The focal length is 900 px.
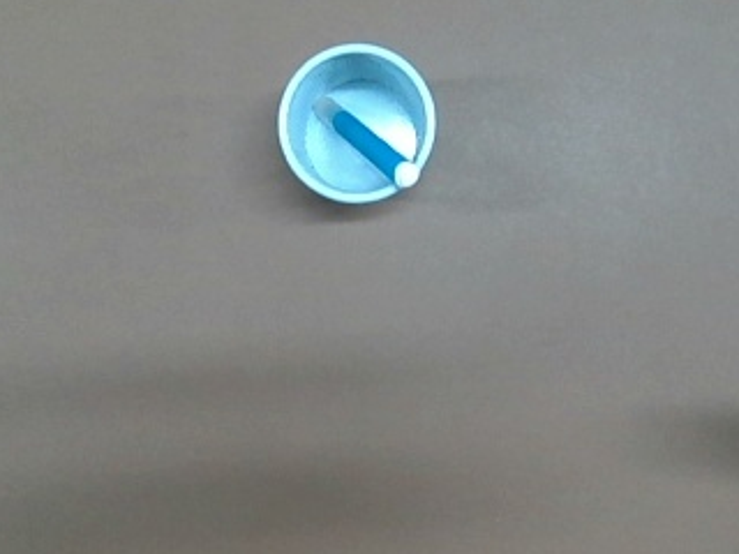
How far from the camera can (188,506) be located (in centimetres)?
62.9

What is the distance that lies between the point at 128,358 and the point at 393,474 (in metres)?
0.20

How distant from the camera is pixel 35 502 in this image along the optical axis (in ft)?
2.09

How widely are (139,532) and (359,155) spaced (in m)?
0.31

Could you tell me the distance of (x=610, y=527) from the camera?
2.008ft

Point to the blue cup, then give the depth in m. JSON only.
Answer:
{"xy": [289, 130], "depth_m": 0.535}

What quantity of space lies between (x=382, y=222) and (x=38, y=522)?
1.078ft

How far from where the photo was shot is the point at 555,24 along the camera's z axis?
0.60 metres

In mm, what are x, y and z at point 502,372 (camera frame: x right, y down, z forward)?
(91, 66, 612)

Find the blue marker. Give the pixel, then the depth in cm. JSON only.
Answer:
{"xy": [375, 146], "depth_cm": 55.3}

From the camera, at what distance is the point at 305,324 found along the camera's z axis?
61.8cm

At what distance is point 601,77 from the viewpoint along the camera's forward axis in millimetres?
598

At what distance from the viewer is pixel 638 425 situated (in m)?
0.61

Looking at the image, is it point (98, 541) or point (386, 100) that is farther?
point (98, 541)

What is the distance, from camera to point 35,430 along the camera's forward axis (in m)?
0.63

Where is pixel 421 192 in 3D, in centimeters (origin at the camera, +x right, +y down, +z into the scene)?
(3.5, -5.6, 60.9)

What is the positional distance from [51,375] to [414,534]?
0.918 ft
